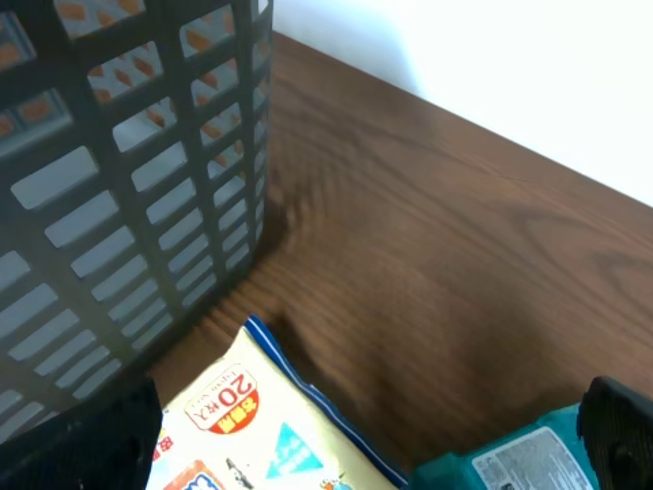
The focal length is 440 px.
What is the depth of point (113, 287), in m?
0.201
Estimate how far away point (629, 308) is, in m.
0.364
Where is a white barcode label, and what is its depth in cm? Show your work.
Position in the image: (532, 463)
Edge pixels: (475, 458), (573, 458)
Apparent span = 573 - 475 = 98 px
Real span ~ 5.6 cm
Depth = focal length * real span / apparent span = 440 * 5.6 / 98 = 25.1 cm
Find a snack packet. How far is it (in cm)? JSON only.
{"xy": [257, 433], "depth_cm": 23.9}
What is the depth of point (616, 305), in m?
0.364
